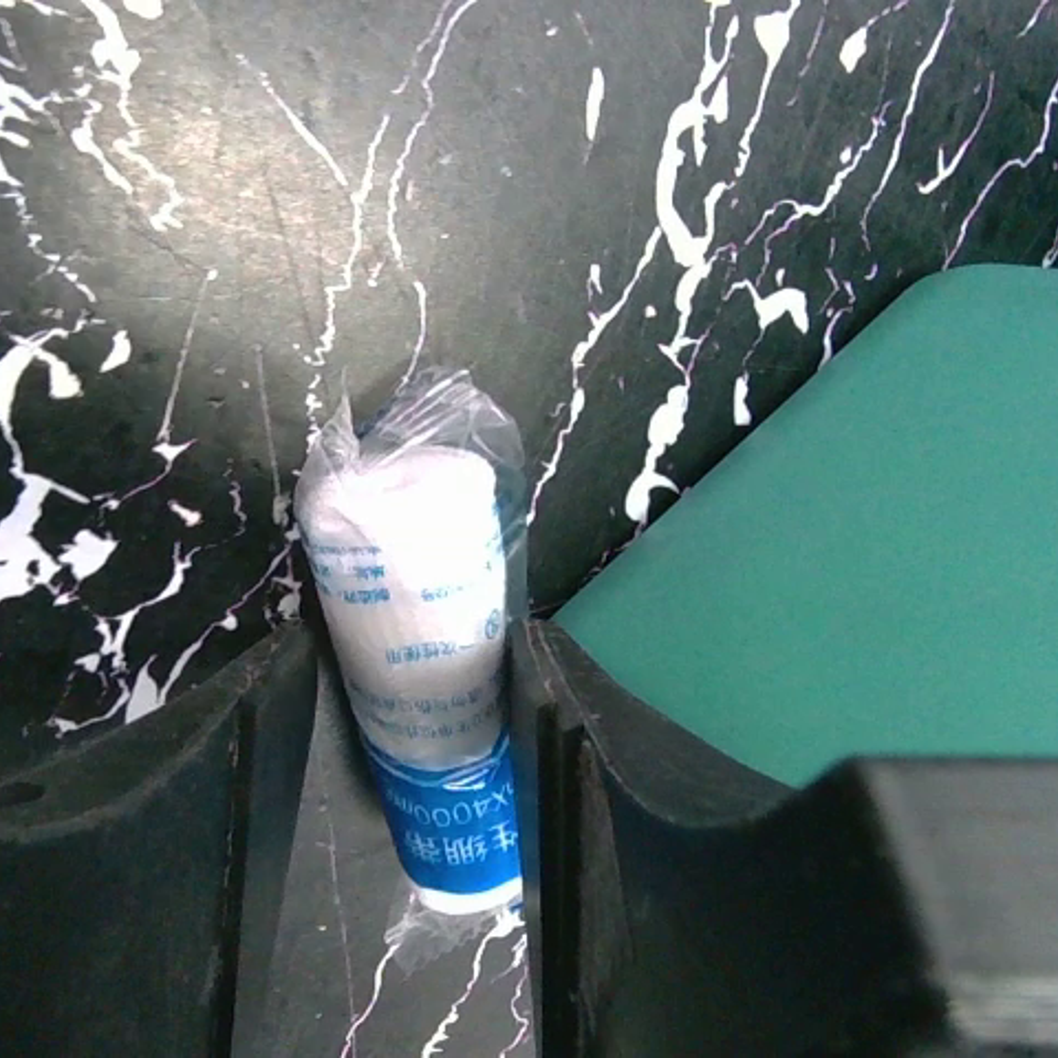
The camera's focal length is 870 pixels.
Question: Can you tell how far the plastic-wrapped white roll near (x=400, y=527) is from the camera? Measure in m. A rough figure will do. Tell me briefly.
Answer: Along the camera's viewing axis, the plastic-wrapped white roll near (x=400, y=527) is 0.12 m out.

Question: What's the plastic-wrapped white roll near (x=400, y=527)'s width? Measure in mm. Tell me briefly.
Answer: For the plastic-wrapped white roll near (x=400, y=527), the width is 28 mm.

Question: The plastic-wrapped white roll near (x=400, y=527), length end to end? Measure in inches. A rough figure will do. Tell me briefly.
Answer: The real-world length of the plastic-wrapped white roll near (x=400, y=527) comes to approximately 2 in.

